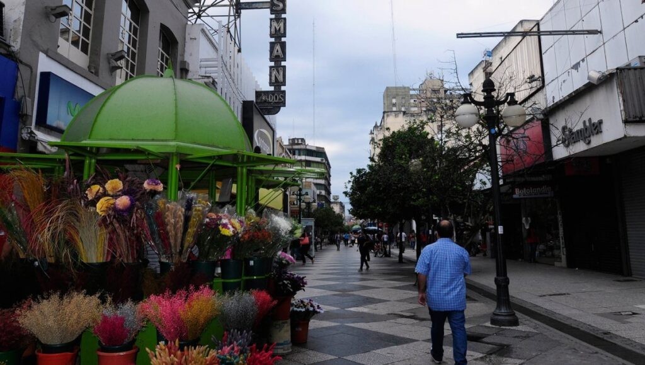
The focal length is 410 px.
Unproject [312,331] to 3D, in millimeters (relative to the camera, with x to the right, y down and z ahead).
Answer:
(-167, 2399, 6531)

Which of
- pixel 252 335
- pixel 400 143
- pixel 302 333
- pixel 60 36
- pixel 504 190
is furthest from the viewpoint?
pixel 400 143

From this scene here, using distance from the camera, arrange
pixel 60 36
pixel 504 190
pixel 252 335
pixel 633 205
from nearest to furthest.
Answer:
pixel 252 335 → pixel 60 36 → pixel 633 205 → pixel 504 190

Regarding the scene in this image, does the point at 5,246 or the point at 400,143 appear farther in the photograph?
the point at 400,143

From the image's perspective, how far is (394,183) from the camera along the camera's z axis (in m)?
18.5

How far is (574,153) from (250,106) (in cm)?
1137

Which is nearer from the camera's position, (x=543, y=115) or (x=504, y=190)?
(x=543, y=115)

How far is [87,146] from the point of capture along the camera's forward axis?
5.00m

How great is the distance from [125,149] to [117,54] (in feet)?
20.5

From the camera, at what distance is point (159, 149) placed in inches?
205

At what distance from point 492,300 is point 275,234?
7.04 meters

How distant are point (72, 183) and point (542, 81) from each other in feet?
51.1

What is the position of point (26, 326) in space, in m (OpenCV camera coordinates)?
(-2.05, 1.00, 2.81)

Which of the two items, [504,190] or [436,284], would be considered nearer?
[436,284]

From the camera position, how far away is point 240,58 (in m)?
18.9

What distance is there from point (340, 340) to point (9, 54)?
7.96 metres

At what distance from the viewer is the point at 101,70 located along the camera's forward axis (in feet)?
34.2

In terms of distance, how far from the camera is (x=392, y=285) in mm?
12570

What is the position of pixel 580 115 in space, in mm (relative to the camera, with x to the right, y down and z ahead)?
(7383, -1911, 11633)

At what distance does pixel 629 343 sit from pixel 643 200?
7857 millimetres

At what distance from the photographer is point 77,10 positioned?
10.1 metres

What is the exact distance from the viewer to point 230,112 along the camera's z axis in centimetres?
695

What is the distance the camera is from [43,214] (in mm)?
3467
